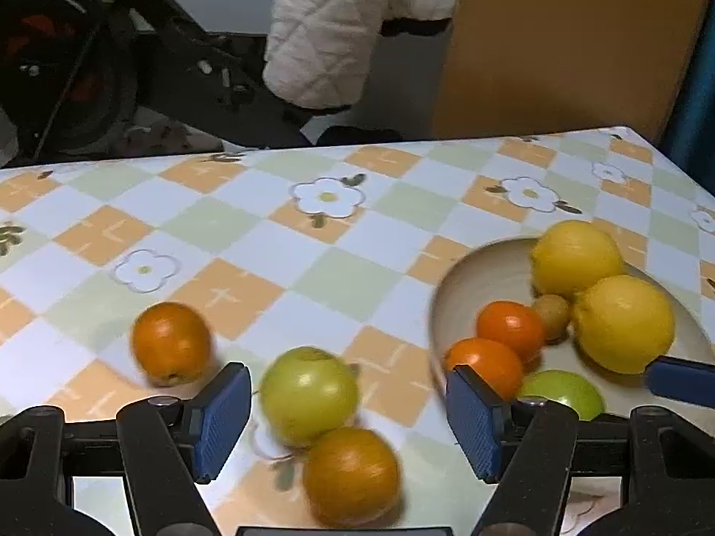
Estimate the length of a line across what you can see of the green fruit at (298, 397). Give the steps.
True size ≈ 4.4 cm
Opposite edges: (265, 417), (350, 368)
Apparent size = √((350 - 265)² + (417 - 368)²) = 98 px
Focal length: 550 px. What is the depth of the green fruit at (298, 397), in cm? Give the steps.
Depth = focal length · true size / apparent size = 550 · 4.4 / 98 = 24.7 cm
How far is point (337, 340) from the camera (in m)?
0.313
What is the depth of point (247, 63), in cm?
97.8
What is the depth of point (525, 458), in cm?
8.0
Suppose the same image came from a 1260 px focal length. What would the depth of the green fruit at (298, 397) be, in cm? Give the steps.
Depth = focal length · true size / apparent size = 1260 · 4.4 / 98 = 56.6 cm
